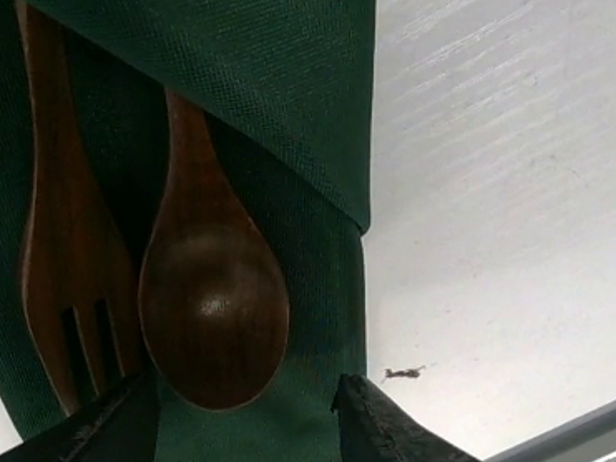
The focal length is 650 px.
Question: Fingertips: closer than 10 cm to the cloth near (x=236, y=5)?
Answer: Yes

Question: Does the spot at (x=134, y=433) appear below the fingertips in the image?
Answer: Yes

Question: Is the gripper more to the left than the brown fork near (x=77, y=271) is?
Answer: No

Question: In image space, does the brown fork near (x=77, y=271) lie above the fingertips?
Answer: Yes

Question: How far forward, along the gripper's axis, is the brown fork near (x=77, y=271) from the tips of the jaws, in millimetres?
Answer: Approx. 5 mm

